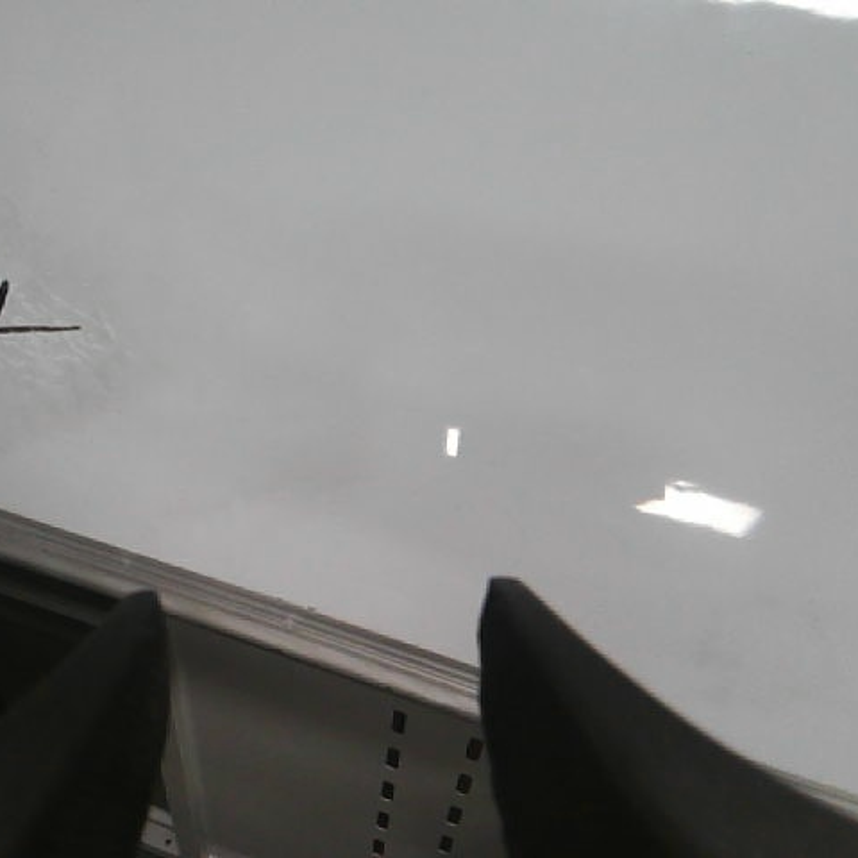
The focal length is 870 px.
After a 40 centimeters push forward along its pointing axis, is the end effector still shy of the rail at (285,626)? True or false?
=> False
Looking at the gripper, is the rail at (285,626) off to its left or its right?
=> Left
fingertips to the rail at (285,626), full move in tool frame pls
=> Left by 1.5 centimeters, then down by 12.9 centimeters, then forward by 19.4 centimeters
